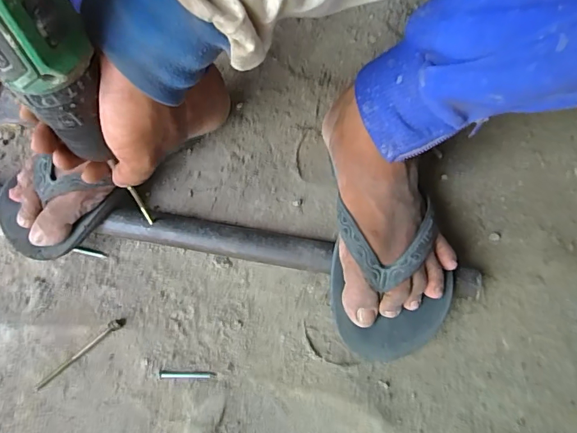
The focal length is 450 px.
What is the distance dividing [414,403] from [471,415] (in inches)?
2.02

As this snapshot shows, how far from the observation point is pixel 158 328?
42.3 cm

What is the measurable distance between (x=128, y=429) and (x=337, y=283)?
228mm

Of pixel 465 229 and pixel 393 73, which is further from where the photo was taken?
pixel 465 229

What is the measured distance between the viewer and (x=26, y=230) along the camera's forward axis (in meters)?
0.416

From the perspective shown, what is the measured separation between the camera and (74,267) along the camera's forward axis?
1.473ft

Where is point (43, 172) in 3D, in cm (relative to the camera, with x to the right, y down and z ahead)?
(-22.1, -4.0, 40.2)

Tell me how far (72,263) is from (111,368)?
0.115 m

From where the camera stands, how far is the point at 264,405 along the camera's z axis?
1.310 feet

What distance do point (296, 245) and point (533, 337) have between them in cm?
23.3

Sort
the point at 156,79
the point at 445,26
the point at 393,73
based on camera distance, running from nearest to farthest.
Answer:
1. the point at 156,79
2. the point at 445,26
3. the point at 393,73

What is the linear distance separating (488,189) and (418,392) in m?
0.215

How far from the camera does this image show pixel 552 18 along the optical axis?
0.244 metres

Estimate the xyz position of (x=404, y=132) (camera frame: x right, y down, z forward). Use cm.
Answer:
(9.1, -6.7, 35.2)

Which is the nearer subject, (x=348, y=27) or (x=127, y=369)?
(x=127, y=369)

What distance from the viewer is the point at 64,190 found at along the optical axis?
1.290 feet

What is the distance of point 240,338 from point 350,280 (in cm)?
12.4

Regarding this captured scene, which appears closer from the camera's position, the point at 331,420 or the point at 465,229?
the point at 331,420

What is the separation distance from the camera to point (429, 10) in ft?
0.999

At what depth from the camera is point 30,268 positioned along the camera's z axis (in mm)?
451

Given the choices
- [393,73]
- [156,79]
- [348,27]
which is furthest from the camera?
[348,27]

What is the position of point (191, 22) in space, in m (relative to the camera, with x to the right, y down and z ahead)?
(-0.050, -0.099, 0.227)

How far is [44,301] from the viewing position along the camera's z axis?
439mm
